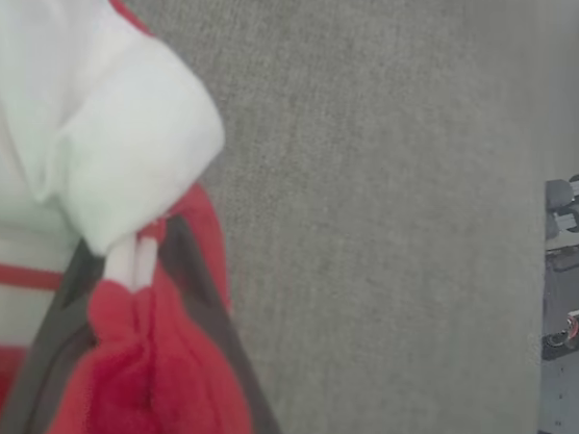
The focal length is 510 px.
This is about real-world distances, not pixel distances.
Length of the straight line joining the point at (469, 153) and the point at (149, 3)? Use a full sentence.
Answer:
The vector from the point at (469, 153) to the point at (149, 3) has a length of 4 in.
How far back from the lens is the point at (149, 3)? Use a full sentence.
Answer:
Relative to the camera, the point at (149, 3) sits at a depth of 5 in.
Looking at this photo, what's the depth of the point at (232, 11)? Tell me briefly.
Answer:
The camera depth at the point at (232, 11) is 5 in.
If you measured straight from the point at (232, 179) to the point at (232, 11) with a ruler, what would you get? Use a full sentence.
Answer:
Taking depth into account, the point at (232, 179) and the point at (232, 11) are 2 in apart.
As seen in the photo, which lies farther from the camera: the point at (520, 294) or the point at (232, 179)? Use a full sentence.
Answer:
Between the point at (520, 294) and the point at (232, 179), the greater distance from the camera belongs to the point at (520, 294).
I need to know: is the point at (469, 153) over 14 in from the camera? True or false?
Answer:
false
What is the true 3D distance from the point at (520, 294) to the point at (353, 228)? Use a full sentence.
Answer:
Taking depth into account, the point at (520, 294) and the point at (353, 228) are 2 in apart.
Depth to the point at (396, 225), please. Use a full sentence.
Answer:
The point at (396, 225) has a depth from the camera of 6 in.
